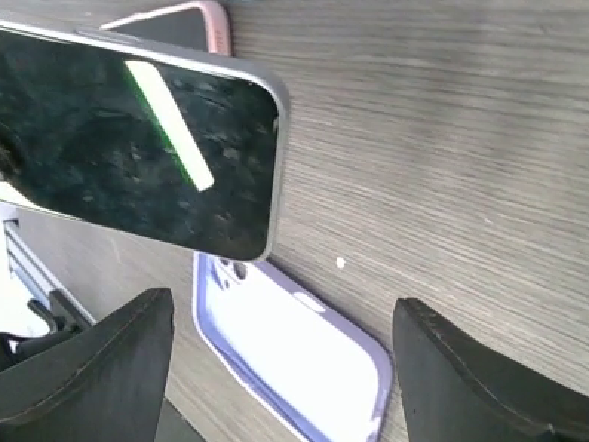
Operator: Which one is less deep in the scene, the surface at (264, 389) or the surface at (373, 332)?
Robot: the surface at (373, 332)
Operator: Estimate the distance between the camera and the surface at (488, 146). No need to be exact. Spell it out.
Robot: twenty centimetres
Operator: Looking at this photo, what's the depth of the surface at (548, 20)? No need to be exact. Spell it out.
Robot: seventeen centimetres
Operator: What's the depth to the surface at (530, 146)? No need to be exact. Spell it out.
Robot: nineteen centimetres
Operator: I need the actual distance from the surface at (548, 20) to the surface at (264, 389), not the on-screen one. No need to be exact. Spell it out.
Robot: twenty-three centimetres
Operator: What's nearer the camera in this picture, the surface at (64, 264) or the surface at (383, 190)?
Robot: the surface at (383, 190)
